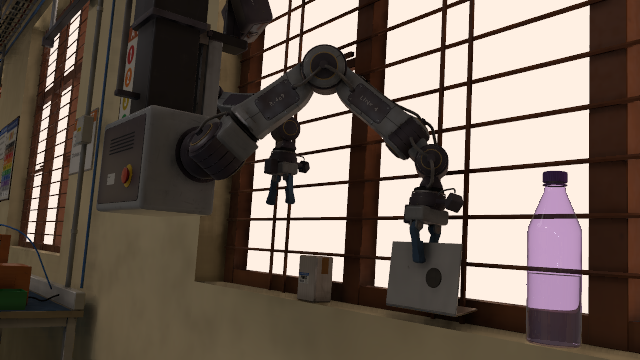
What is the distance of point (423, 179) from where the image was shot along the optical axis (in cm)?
104.7

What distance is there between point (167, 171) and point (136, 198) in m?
0.079

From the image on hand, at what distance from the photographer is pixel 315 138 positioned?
1591 millimetres

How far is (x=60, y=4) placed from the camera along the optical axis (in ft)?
13.901

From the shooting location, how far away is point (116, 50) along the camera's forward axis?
107.12 inches

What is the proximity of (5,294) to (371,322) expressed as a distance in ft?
5.987

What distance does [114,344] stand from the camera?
7.333ft

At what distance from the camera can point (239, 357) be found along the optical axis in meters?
1.479

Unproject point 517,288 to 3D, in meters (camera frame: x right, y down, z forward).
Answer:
(0.360, 0.198, 1.033)

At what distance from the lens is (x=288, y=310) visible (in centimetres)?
133.2

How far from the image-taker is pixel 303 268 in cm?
133.1

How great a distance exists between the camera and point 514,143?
3.530ft

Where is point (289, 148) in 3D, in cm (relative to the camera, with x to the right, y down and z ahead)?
(-7.6, -7.8, 140.7)

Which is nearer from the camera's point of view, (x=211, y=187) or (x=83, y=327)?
(x=211, y=187)

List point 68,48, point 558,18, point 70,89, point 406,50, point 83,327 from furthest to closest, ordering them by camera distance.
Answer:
point 68,48 > point 70,89 > point 83,327 > point 406,50 > point 558,18

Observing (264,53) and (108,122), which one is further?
(108,122)

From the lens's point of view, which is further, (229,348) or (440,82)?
(229,348)

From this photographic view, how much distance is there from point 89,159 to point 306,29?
5.342 feet

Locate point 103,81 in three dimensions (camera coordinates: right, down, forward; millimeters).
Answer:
(-1032, -469, 2698)

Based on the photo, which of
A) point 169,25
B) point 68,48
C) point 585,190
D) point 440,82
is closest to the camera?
point 585,190

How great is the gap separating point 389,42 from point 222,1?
28.51 inches

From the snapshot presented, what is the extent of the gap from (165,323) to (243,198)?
0.500m

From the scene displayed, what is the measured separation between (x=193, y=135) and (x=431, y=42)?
0.572 m
